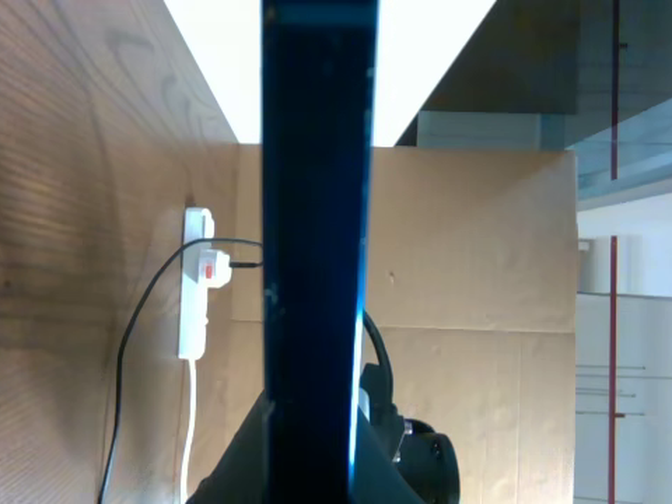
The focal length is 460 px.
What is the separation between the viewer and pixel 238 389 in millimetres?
1026

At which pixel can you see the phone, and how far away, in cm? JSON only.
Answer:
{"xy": [318, 210], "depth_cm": 5.2}

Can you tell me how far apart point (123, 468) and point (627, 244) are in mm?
3314

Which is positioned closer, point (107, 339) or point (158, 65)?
point (107, 339)

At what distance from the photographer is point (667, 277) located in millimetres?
2983

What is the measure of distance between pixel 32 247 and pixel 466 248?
0.89m

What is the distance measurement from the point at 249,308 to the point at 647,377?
10.135 feet

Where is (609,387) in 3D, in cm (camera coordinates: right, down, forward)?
(178.4, 88.4, 305.9)

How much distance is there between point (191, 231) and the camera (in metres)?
0.60

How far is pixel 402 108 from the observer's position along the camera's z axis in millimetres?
828

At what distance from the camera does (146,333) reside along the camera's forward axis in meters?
0.48

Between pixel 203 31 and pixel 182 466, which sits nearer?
pixel 203 31

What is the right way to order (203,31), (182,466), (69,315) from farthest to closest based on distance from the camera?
(182,466) > (203,31) > (69,315)

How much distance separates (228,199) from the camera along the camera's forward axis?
37.09 inches

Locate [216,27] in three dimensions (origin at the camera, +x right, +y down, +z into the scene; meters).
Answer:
(-0.144, -0.269, 0.534)

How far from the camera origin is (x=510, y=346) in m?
1.02

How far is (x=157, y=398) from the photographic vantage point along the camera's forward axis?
1.695 feet

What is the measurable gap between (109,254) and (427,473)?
299 mm
